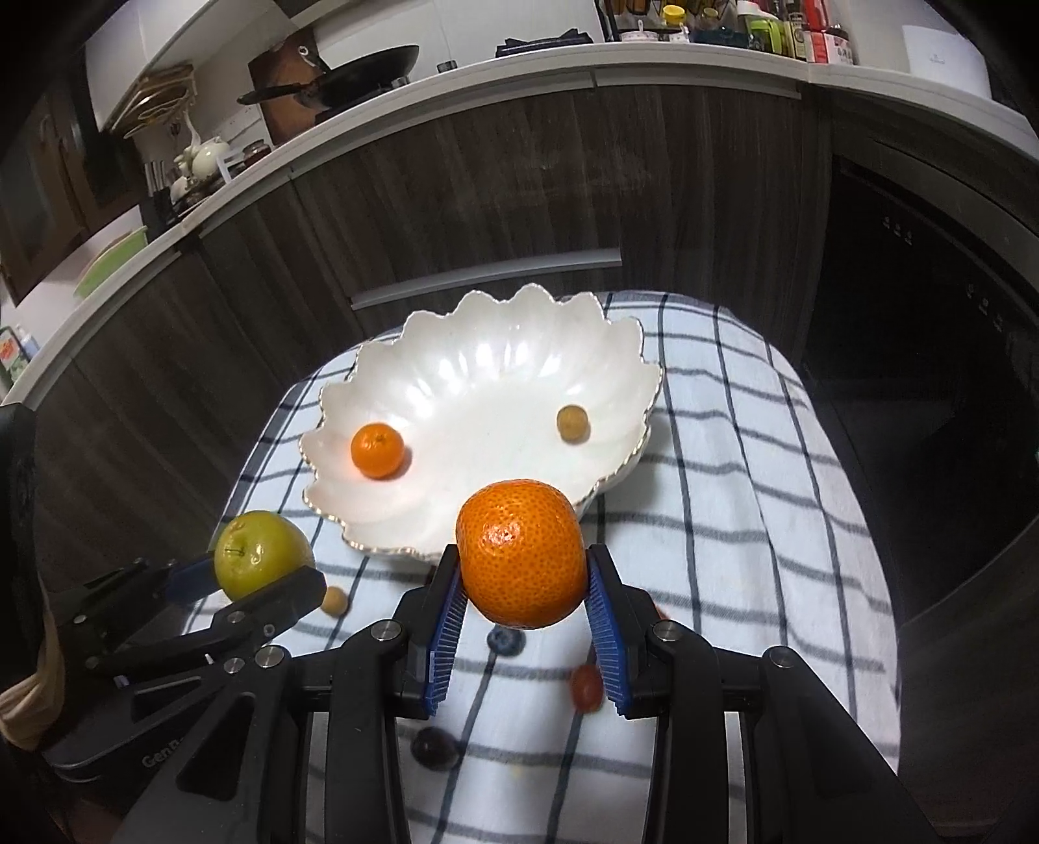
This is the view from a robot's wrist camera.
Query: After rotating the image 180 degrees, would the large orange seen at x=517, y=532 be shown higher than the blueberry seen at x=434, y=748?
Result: no
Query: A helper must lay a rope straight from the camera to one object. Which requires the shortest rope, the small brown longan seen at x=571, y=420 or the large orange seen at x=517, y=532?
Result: the large orange
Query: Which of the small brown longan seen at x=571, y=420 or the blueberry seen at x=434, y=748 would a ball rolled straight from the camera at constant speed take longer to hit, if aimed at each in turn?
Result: the small brown longan
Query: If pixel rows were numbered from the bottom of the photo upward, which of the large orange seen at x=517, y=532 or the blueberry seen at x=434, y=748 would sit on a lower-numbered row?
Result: the blueberry
